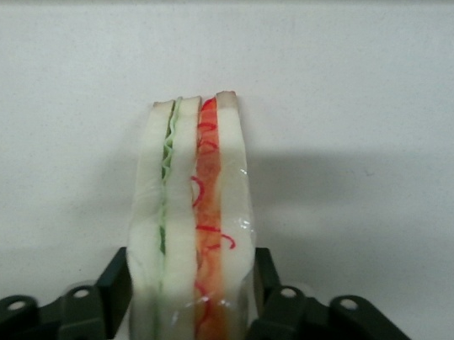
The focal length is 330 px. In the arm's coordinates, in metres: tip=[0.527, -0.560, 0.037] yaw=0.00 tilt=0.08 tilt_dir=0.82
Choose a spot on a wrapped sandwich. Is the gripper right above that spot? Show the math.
Wrapped sandwich: pixel (195, 237)
Spot straight below the gripper: (196, 261)
Gap right in the image ~ 0.001 m
Gap up in the image ~ 0.025 m
Image right, in the arm's axes = (cos(yaw), sin(yaw)) = (cos(0.00), sin(0.00)) = (1.000, 0.000)
Image up, in the arm's axes = (-sin(yaw), cos(yaw)) = (0.000, 1.000)
Move = gap right * image right + gap up * image up = 0.001 * (1.000, 0.000) + 0.025 * (0.000, 1.000) = (0.001, 0.025) m
New position = tip + move = (0.527, -0.560) + (0.001, 0.025) = (0.528, -0.535) m
Distance to move = sqrt(0.001**2 + 0.025**2) = 0.025 m
Lined up (within 0.02 m)? 0.025 >= 0.02, so no
